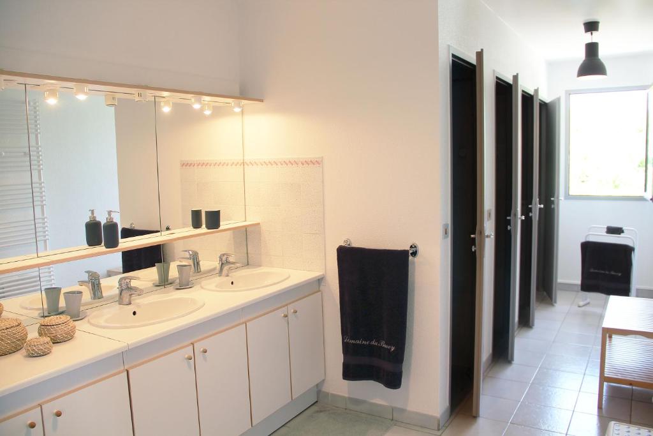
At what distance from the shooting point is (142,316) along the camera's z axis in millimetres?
2520

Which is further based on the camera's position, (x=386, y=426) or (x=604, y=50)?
(x=604, y=50)

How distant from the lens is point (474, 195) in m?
3.41

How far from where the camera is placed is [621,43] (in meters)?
4.75

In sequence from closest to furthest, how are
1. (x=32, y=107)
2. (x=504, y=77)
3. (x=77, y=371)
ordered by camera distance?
(x=77, y=371) < (x=32, y=107) < (x=504, y=77)

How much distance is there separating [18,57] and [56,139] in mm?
362

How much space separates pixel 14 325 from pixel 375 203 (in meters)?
1.82

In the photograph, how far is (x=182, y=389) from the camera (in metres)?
2.26

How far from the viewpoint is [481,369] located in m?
2.97

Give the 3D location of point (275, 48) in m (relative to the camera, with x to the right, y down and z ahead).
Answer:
(-0.32, -1.04, 3.21)

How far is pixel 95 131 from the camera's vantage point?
2.51 metres

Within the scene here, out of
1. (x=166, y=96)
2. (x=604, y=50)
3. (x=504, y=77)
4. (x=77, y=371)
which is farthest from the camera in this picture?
(x=604, y=50)

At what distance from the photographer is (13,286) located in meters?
2.19

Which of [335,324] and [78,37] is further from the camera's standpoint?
[335,324]

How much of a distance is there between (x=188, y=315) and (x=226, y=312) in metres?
0.19

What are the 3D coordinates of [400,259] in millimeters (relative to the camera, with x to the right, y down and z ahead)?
(395, 220, 2773)

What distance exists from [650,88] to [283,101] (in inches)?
149

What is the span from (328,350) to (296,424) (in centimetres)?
47

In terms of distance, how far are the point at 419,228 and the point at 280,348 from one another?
1.00 m

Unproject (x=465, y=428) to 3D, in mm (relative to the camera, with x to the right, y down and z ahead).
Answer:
(772, 1166, 2893)

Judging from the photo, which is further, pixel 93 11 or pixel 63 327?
pixel 93 11

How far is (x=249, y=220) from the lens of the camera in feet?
11.2

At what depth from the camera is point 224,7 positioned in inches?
128
